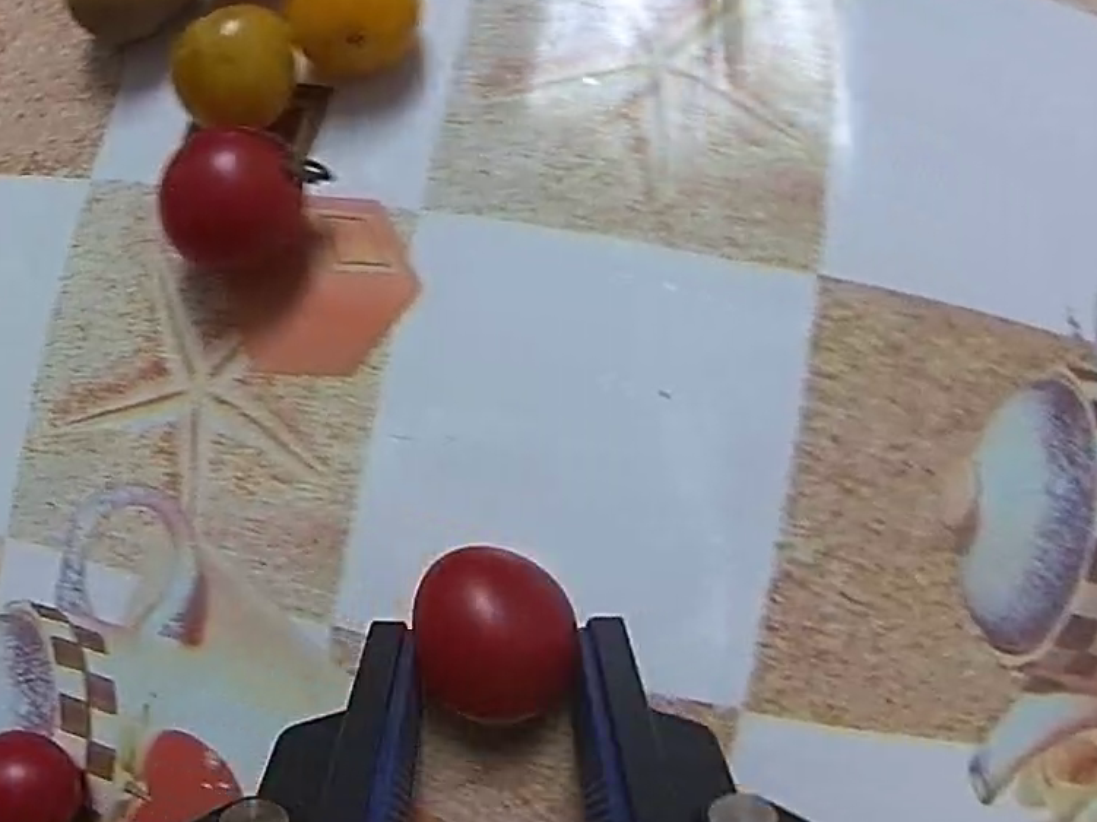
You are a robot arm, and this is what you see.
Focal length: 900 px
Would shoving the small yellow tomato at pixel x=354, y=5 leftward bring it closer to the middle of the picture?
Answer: No
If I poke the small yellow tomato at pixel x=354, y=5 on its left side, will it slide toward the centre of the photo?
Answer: Yes
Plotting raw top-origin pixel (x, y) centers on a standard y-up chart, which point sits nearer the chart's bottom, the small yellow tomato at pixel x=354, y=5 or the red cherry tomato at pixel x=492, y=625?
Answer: The small yellow tomato
